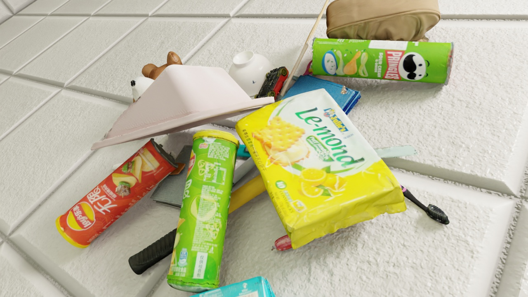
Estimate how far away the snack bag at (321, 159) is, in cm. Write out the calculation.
Edge pixels: (287, 97), (349, 226)
Real size across the line of sight ≈ 20.5 cm
Apparent size = √((349 − 287)² + (226 − 97)²) = 143 px
Focal length ≈ 380 px
Distance = focal length × real size ÷ apparent size = 380 × 20.5 ÷ 143 = 54.5 cm
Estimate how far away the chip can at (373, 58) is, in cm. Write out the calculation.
Edge pixels: (312, 58), (452, 63)
Real size across the line of sight ≈ 24.9 cm
Apparent size = √((452 − 312)² + (63 − 58)²) = 140 px
Distance = focal length × real size ÷ apparent size = 380 × 24.9 ÷ 140 = 67.6 cm
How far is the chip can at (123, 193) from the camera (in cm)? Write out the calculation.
Edge pixels: (64, 239), (165, 151)
Real size across the line of sight ≈ 23.3 cm
Apparent size = √((165 − 64)² + (239 − 151)²) = 134 px
Distance = focal length × real size ÷ apparent size = 380 × 23.3 ÷ 134 = 66.1 cm
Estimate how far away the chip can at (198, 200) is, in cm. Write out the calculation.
Edge pixels: (214, 129), (191, 292)
Real size across the line of sight ≈ 23.4 cm
Apparent size = √((214 − 191)² + (292 − 129)²) = 165 px
Distance = focal length × real size ÷ apparent size = 380 × 23.4 ÷ 165 = 53.9 cm
